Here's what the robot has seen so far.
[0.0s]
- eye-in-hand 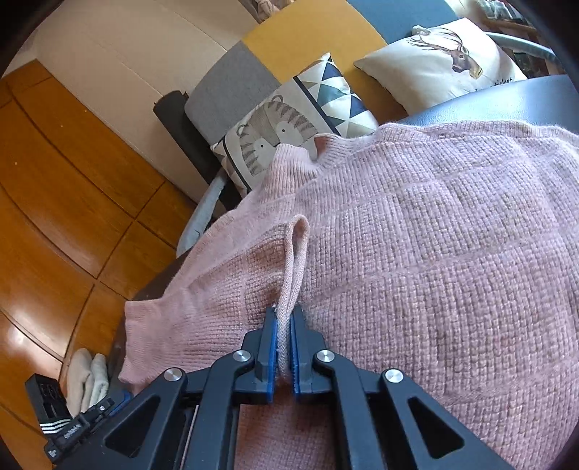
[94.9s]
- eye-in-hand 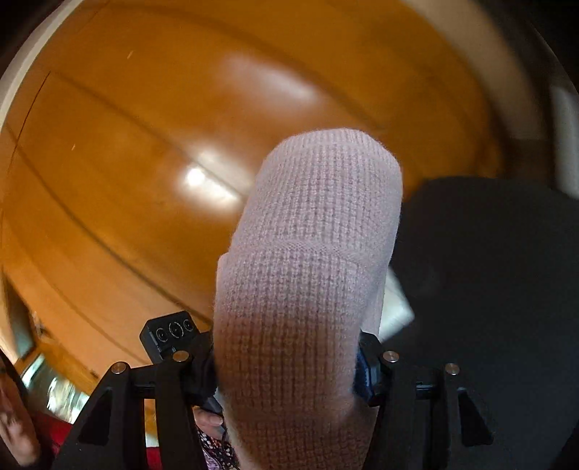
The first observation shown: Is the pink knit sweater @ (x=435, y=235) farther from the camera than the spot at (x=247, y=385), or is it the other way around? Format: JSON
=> {"result": "pink knit sweater @ (x=435, y=235)"}
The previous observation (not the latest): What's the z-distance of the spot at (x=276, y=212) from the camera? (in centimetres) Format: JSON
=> {"result_cm": 19.9}
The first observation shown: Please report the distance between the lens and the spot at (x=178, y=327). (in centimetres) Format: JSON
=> {"result_cm": 18.9}
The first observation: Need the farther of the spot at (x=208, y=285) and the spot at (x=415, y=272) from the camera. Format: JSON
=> {"result": "spot at (x=208, y=285)"}
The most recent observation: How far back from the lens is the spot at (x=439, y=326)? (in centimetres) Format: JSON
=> {"result_cm": 27.2}
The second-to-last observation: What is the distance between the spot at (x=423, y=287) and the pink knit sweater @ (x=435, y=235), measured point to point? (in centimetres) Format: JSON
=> {"result_cm": 2.7}
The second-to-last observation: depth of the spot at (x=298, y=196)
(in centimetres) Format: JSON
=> {"result_cm": 19.6}
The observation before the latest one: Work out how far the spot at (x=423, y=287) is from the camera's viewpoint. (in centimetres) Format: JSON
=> {"result_cm": 8.1}
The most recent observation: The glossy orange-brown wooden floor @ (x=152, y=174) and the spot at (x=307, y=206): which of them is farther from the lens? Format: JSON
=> {"result": "glossy orange-brown wooden floor @ (x=152, y=174)"}
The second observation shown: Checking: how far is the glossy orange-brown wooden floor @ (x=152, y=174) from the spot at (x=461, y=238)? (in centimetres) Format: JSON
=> {"result_cm": 72.4}
